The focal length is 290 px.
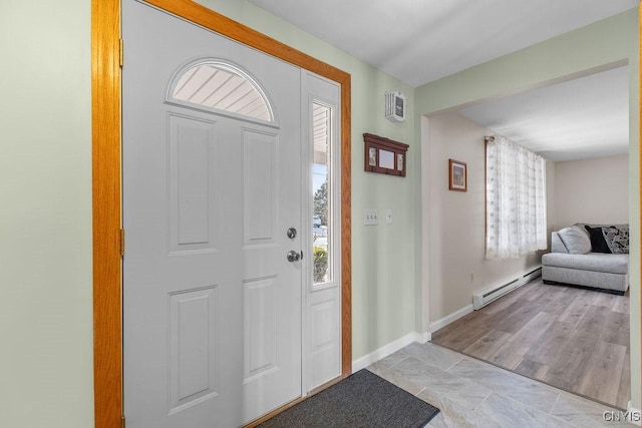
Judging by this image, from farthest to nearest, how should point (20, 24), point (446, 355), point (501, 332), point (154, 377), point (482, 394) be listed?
point (501, 332), point (446, 355), point (482, 394), point (154, 377), point (20, 24)

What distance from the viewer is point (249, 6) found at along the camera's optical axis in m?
1.63

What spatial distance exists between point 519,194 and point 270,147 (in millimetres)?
4347

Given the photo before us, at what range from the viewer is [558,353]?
2494 millimetres

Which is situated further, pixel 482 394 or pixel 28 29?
pixel 482 394

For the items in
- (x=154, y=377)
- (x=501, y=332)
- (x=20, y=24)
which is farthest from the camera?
(x=501, y=332)

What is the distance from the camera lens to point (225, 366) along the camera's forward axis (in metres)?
1.54

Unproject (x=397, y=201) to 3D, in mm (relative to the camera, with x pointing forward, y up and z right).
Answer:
(2559, 105, 671)

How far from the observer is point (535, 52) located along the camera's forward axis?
2018 millimetres

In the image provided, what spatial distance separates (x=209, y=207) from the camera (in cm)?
149

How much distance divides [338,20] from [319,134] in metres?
0.68

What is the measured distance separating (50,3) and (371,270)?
2262mm

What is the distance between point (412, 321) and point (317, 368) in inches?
45.5

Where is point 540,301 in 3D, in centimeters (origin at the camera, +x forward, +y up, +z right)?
(398, -119, 298)

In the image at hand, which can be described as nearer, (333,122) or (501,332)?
(333,122)

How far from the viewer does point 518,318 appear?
3.32m

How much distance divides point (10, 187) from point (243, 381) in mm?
1346

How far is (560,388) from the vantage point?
6.55 feet

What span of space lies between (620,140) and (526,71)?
394 cm

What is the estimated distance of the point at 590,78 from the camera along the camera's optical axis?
8.16 feet

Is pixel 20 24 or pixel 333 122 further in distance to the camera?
pixel 333 122

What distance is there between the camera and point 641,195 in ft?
2.52

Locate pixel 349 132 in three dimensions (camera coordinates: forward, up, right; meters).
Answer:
(2.14, 0.59, 0.21)
